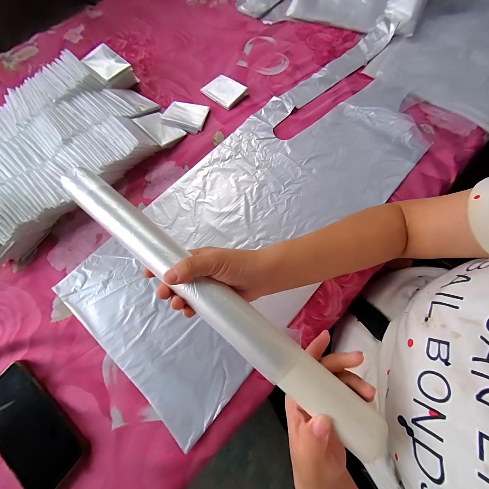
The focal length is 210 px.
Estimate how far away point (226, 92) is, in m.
0.444
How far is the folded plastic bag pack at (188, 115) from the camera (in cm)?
43.0
